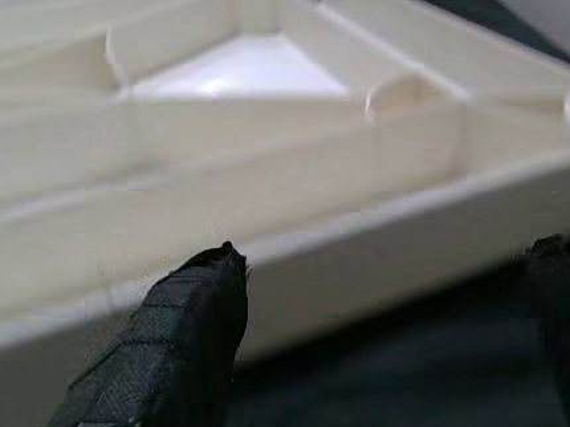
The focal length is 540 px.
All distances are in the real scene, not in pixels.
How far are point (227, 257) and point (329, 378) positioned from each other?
0.210 feet

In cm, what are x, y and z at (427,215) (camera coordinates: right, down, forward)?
(3.9, 0.1, 14.7)

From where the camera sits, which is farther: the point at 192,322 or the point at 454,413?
the point at 454,413

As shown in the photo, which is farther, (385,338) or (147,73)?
(147,73)

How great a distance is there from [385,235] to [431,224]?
0.014 meters

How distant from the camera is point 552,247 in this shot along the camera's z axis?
0.088 meters

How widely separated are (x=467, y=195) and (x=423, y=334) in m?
0.042

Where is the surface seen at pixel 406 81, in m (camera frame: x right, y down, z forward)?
(0.053, -0.058, 0.233)

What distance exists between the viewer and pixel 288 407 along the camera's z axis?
14.1cm

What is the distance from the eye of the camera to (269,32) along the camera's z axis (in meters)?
0.388

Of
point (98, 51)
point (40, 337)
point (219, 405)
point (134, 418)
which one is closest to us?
point (134, 418)

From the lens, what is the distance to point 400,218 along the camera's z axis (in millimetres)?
145

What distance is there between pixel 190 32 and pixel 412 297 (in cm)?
26.5

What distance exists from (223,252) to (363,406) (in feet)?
0.213

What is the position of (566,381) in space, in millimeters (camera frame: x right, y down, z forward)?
(44, 26, 80)

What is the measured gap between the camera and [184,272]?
0.092 metres

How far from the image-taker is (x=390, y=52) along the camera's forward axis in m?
0.264

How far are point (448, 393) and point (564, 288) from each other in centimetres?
6.7

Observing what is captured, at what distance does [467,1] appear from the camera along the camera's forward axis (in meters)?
0.426

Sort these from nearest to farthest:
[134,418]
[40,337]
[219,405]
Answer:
[134,418] < [219,405] < [40,337]

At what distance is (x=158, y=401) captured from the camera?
65mm

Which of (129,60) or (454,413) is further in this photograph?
(129,60)

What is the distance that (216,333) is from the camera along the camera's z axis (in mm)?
86
